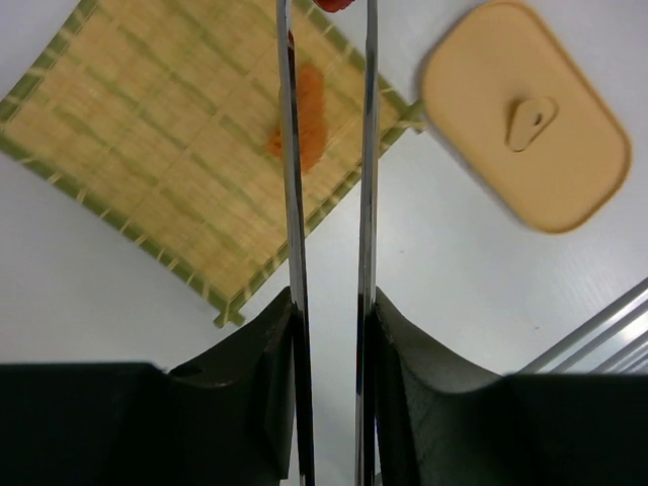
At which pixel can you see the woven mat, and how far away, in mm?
(142,142), 280 mm

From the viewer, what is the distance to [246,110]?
28.1 centimetres

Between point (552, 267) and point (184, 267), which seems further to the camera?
point (552, 267)

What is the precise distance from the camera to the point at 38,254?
0.30m

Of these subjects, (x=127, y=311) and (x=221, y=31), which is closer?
(x=221, y=31)

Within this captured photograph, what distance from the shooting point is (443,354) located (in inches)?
3.28

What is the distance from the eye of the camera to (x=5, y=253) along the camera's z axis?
0.30m

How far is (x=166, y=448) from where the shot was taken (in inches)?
1.59

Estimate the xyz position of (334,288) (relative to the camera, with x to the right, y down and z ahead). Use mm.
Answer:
(5, 37, 331)

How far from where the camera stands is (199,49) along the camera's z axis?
26.6 centimetres

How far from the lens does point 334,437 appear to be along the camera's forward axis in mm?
377

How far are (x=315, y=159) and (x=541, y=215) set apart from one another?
0.19 meters

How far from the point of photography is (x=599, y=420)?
0.03 m

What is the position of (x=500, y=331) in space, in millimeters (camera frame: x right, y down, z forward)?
(157, 80, 360)

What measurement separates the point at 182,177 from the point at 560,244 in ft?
1.03

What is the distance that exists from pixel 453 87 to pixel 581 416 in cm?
29.7

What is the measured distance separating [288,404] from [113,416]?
0.249 feet

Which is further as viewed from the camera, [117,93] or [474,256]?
[474,256]
